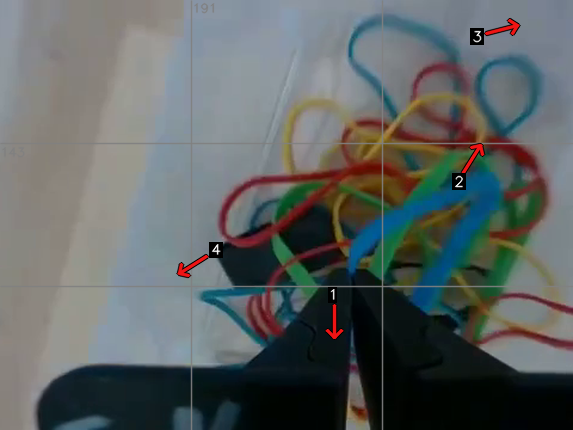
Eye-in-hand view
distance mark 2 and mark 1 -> About 11.1 centimeters.
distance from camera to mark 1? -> About 6.6 centimeters.
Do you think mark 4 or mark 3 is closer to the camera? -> Mark 3, it seems.
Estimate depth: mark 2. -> The depth is 14.2 centimeters.
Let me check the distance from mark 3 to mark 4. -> Looks like 18.0 centimeters.
